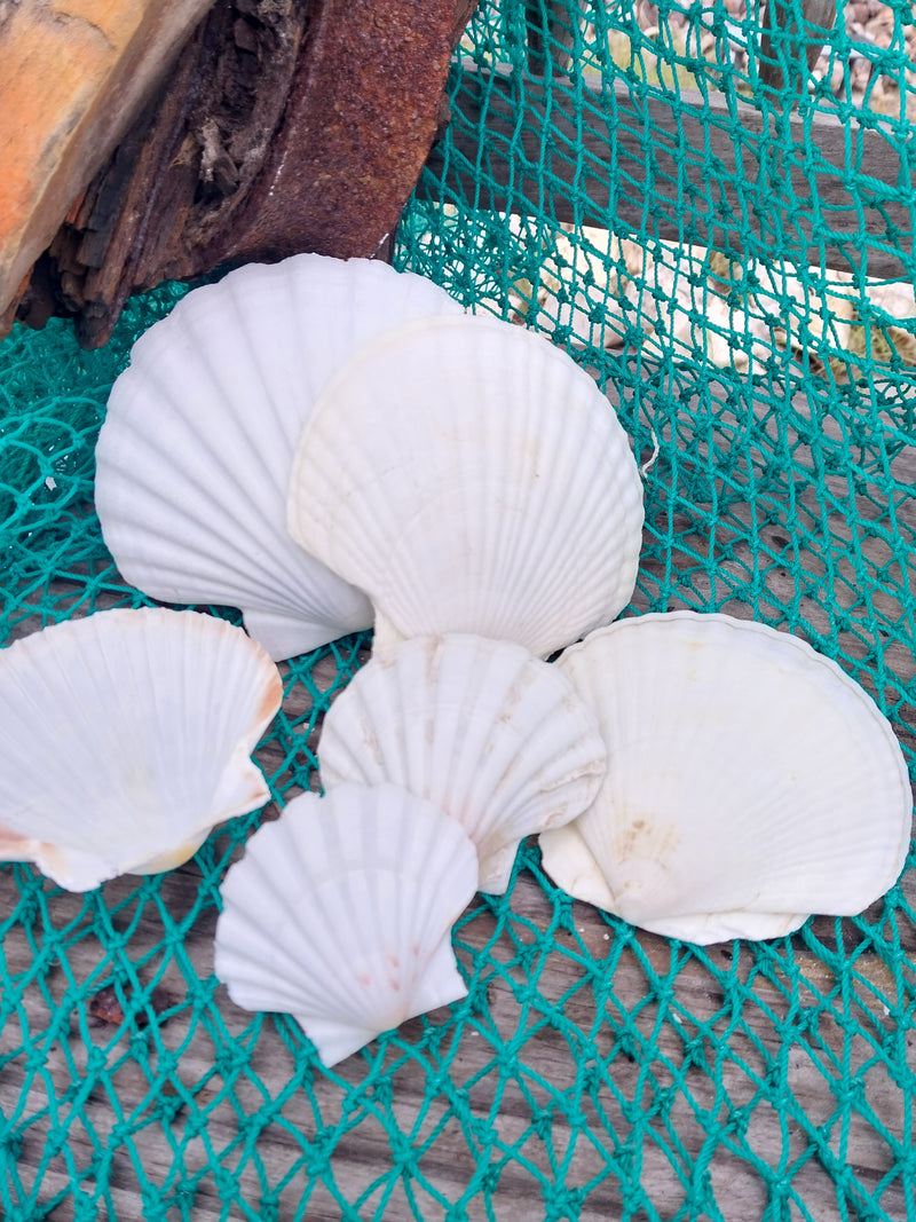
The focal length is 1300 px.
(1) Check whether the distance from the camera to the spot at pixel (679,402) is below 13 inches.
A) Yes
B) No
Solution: B
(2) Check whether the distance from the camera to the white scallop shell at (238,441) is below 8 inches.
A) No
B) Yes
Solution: A
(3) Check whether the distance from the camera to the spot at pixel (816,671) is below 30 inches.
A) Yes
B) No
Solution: A
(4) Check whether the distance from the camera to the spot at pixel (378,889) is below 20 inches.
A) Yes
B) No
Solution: A
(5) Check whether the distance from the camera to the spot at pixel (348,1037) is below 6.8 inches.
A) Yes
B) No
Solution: B
